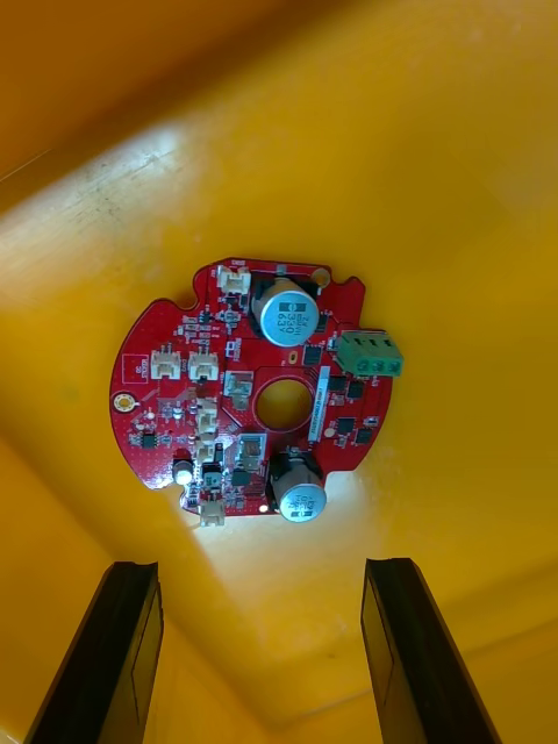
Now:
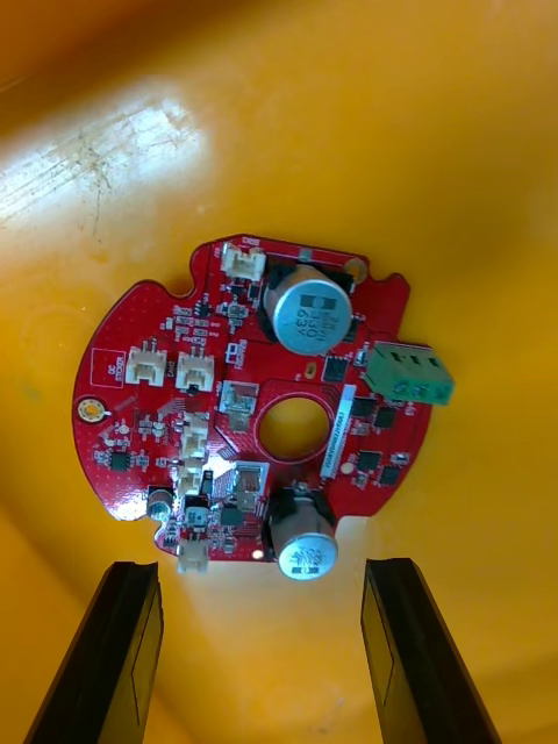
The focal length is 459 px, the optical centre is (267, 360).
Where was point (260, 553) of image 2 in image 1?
[266, 507]
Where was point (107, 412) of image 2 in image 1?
[137, 403]
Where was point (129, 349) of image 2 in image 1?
[151, 352]
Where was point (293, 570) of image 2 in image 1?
[292, 514]
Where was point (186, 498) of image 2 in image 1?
[203, 465]
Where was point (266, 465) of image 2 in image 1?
[264, 435]
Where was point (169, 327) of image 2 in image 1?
[180, 333]
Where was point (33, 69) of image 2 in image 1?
[59, 143]
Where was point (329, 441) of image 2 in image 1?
[313, 412]
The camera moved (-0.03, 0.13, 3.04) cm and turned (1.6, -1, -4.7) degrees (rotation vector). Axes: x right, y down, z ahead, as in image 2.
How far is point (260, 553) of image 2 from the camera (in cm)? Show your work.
Match in image 1: (266, 507)
Lens distortion: small
Without the rotation = (266, 507) rotated by (-1.6, 1, 4.7) degrees = (261, 521)
Parallax in y = 521 - 553 = -32 px
Pixels from centre = 521 - 360 = 161 px
Depth = (focal length × move down - pixels from centre × move ahead) / parallax = (459 × 0.13 - 161 × 3.04) / (-32) = (59.67 - 489.44) / (-32) = -429.77 / (-32) = 13.4 cm
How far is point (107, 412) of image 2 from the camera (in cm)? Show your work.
Match in image 1: (137, 403)
Lens distortion: small
Without the rotation = (137, 403) rotated by (-1.6, 1, 4.7) degrees = (142, 405)
Parallax in x = 142 - 107 = 35 px
Pixels from centre = 142 - 267 = -125 px
Depth = (focal length × move right - pixels from centre × move ahead) / parallax = (459 × (-0.03) - (-125) × 3.04) / 35 = (-13.77 - (-380)) / 35 = 366.23 / 35 = 10.5 cm
